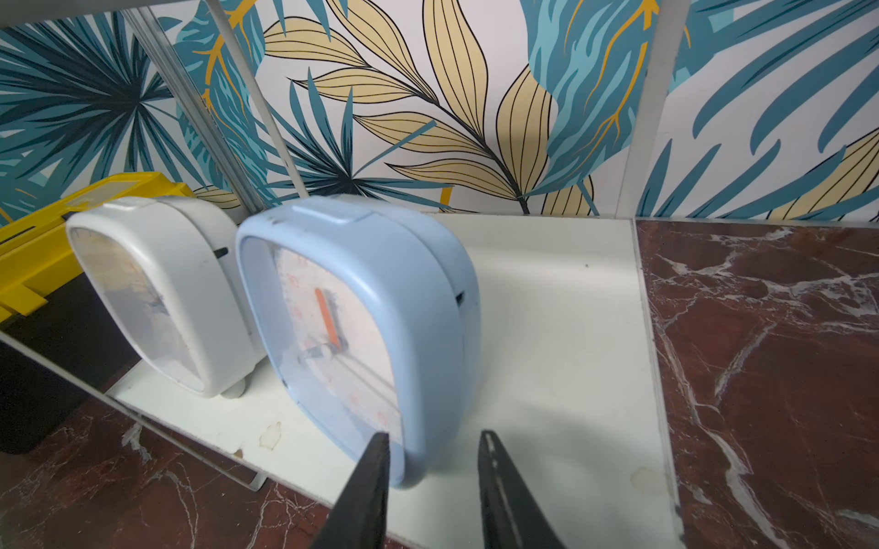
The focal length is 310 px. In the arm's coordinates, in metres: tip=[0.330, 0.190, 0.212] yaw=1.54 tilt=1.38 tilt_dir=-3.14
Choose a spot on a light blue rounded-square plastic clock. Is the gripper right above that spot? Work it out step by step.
Light blue rounded-square plastic clock: at (361, 287)
Going straight down, the gripper lands at: (451, 493)
Offset right in the picture ≈ -0.007 m
Offset up in the picture ≈ 0.011 m
Picture right, in the arm's axes = (cos(yaw), sin(yaw)) = (cos(1.54), sin(1.54)) = (0.031, 1.000)
Picture up, in the arm's axes = (-sin(yaw), cos(yaw)) = (-1.000, 0.031)
Move = offset right × picture right + offset up × picture up = -0.007 × (0.031, 1.000) + 0.011 × (-1.000, 0.031) = (-0.011, -0.007) m
New position = tip + move = (0.330, 0.190) + (-0.011, -0.007) = (0.319, 0.183) m
Distance to move = √((-0.011)² + (-0.007)²) = 0.013 m
Lined up (within 0.02 m)? 0.013 < 0.02, so yes
